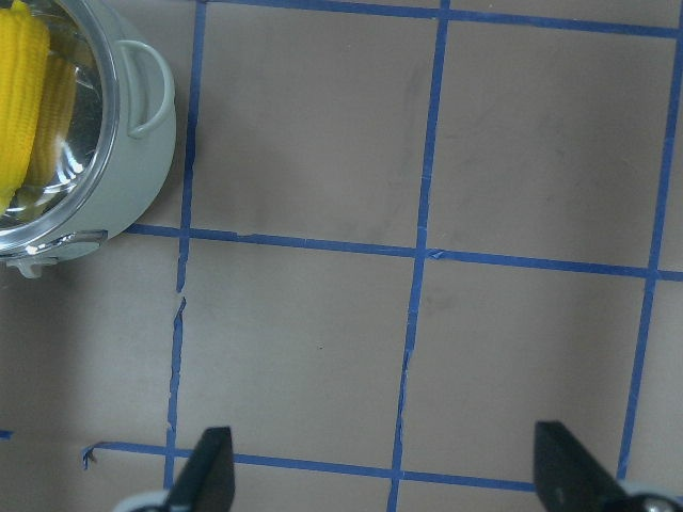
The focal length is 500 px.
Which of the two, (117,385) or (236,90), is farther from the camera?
(117,385)

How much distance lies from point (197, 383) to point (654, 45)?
57.3cm

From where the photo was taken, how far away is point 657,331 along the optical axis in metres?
0.507

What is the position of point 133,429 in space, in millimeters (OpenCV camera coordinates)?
(-226, 186, 534)

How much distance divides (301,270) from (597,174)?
31.2 cm

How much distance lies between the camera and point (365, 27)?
19.26 inches

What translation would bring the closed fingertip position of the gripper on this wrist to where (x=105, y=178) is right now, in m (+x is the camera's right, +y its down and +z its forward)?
(-0.195, -0.119, 0.221)

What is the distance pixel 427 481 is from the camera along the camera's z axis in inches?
20.84

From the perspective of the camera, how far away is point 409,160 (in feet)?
1.640

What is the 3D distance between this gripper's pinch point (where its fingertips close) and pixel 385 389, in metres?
0.372

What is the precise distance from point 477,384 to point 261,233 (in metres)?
0.275

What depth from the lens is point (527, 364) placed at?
0.514 metres

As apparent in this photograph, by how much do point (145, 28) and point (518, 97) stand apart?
1.241 ft

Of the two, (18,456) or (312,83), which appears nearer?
(312,83)

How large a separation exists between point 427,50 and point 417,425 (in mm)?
384

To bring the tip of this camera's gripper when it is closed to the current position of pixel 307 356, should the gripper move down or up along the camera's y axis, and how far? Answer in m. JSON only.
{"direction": "down", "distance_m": 0.046}

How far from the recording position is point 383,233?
50.7 cm

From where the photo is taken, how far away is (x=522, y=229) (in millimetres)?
502

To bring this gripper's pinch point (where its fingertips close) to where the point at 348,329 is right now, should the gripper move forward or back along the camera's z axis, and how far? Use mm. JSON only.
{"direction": "forward", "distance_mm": 357}

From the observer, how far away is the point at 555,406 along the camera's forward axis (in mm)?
518

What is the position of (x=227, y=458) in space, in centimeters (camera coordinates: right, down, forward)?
(-3.3, 5.7, 14.0)

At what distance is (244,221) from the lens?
1.676 feet

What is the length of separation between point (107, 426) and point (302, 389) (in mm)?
217

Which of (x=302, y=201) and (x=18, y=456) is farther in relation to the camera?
(x=18, y=456)

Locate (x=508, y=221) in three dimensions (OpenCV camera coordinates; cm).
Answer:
(16.8, -3.7, 50.2)
